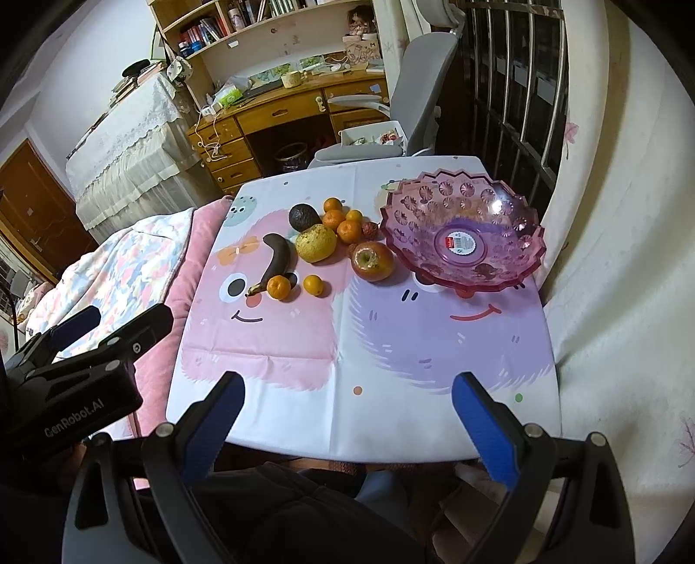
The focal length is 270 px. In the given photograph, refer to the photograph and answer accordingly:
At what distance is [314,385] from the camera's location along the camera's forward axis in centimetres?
36.7

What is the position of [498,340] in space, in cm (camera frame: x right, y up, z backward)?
(21.7, -6.0, -34.1)

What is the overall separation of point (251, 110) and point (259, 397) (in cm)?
137.4

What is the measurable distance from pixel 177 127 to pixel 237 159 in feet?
1.609

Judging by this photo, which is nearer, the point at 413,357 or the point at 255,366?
the point at 413,357

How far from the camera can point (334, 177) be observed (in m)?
0.603

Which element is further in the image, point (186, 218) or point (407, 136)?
point (186, 218)

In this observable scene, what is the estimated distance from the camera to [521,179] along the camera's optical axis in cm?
54.9

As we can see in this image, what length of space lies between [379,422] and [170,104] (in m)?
1.834

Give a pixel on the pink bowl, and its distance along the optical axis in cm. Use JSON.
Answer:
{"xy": [463, 230], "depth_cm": 44.7}

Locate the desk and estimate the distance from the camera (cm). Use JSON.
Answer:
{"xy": [347, 390], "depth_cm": 35.4}

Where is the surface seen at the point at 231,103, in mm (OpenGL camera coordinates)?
(-672, 1120, -1103)

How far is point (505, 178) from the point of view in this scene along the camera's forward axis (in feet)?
2.101

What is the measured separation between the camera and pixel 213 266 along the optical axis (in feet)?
1.764

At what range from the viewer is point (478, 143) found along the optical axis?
783 millimetres

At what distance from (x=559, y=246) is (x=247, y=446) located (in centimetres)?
54.0

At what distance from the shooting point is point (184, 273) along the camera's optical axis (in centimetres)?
74.3

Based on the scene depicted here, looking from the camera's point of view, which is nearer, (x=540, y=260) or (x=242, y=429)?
(x=540, y=260)

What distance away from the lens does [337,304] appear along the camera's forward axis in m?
0.425
